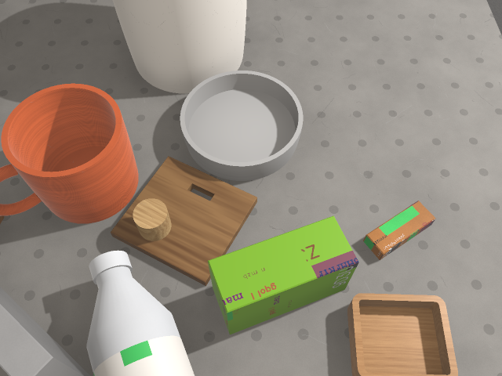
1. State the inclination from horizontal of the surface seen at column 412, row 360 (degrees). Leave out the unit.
0
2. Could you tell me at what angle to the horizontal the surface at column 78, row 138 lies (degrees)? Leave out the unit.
87
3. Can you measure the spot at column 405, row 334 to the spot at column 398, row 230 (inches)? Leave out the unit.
3.4
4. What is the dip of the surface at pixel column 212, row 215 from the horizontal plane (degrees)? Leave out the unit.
0
